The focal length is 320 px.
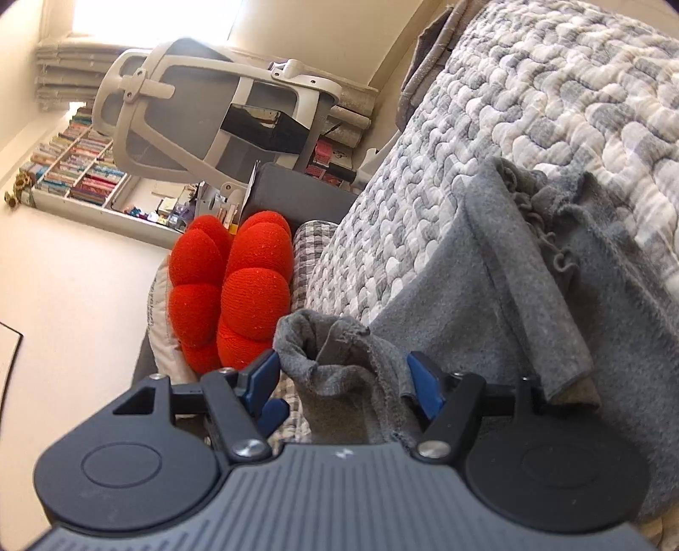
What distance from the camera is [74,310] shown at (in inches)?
40.12

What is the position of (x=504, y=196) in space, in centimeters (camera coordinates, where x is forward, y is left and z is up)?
(10.5, -6.1, 3.2)

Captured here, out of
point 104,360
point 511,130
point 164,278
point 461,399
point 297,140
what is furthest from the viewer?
point 104,360

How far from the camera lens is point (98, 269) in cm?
117.7

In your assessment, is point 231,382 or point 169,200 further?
point 169,200

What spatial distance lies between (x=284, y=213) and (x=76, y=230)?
1348mm

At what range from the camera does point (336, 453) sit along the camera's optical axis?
0.181 ft

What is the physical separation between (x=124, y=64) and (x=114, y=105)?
14.2 centimetres

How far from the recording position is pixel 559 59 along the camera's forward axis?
0.117 metres

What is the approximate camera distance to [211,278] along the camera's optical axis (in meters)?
0.618

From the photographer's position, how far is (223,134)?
83.8 cm

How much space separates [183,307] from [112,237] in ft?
3.846

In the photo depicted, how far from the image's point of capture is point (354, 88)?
1.668 meters

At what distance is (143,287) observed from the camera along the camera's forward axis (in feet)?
4.105

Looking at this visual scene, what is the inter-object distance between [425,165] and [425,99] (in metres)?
0.088

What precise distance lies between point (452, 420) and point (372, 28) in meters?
2.122

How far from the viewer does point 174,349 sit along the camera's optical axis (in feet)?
2.074

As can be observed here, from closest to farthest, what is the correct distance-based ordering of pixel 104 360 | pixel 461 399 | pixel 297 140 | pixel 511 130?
pixel 461 399 → pixel 511 130 → pixel 297 140 → pixel 104 360

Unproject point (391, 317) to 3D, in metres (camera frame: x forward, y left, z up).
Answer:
(0.197, -0.031, -0.023)

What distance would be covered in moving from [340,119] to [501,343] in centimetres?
189.2

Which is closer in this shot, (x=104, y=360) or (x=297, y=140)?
(x=297, y=140)

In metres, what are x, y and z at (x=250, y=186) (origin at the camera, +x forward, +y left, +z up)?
(0.718, 0.220, 0.229)

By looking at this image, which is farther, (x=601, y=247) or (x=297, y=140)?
(x=297, y=140)
